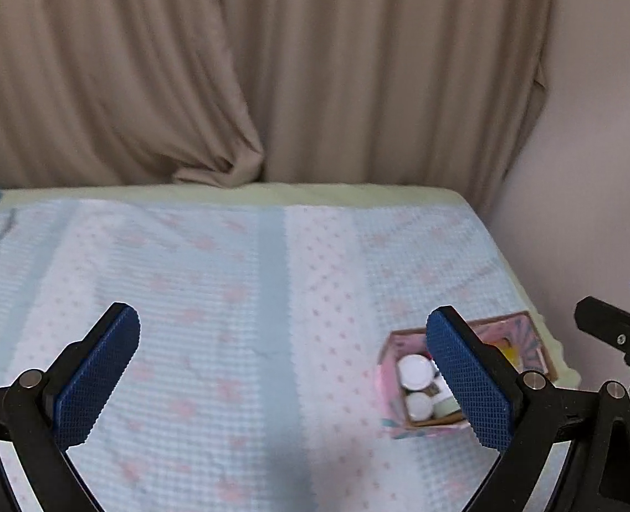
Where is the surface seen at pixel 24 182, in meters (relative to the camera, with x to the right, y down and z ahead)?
(-1.017, -0.227, 0.862)

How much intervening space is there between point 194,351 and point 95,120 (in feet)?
2.456

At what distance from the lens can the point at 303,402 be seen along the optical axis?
54.9 centimetres

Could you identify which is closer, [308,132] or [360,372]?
[360,372]

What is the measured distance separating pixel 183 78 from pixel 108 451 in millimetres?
833

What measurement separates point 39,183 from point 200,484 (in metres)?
1.093

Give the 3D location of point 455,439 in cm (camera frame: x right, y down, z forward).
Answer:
(24.9, 32.6, 50.5)

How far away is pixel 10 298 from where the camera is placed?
1.811 ft

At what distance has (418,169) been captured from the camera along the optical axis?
3.557ft

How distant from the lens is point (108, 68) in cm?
69.0

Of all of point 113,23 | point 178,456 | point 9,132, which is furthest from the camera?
point 9,132

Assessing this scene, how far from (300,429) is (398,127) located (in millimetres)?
844

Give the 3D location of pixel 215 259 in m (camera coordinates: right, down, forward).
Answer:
(-0.222, 0.009, 0.745)

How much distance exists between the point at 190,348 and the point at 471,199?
1026mm

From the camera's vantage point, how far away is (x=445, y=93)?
0.886 metres

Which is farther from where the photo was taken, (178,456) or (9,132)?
(9,132)

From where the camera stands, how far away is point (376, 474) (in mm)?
465

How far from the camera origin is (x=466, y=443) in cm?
49.6

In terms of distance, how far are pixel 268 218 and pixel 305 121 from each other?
0.968 feet

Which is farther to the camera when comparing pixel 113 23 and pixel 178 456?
pixel 113 23

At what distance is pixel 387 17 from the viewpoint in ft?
2.280

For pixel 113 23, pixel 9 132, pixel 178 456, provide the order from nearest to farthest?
1. pixel 178 456
2. pixel 113 23
3. pixel 9 132

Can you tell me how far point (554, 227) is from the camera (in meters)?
0.830
